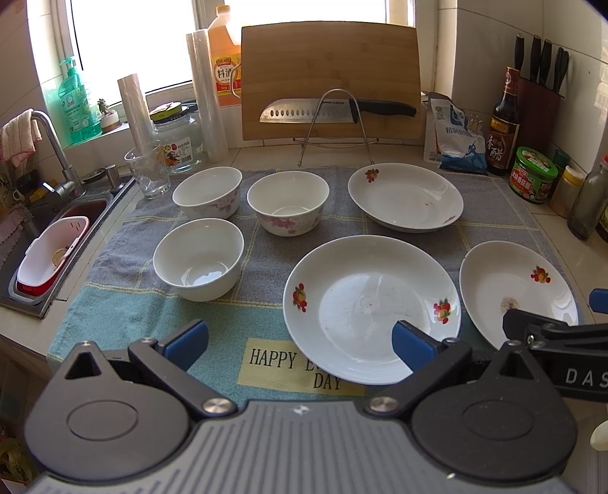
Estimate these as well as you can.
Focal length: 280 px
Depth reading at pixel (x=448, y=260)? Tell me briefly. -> I'd estimate 336 millimetres.
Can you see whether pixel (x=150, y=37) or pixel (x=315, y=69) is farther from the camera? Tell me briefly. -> That's pixel (x=150, y=37).
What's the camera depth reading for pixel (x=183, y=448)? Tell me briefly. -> The depth is 43 millimetres.
